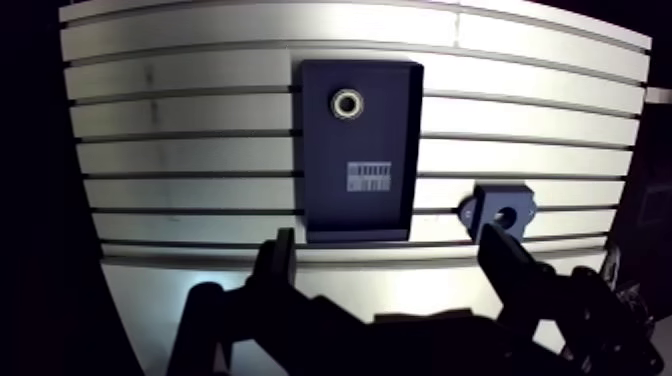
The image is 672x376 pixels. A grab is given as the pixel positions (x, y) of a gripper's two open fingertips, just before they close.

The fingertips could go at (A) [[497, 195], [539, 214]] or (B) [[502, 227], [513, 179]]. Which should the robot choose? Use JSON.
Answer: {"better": "B", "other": "finger_hits_object"}

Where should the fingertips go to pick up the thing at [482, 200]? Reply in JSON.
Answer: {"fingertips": [[501, 179], [508, 226]]}

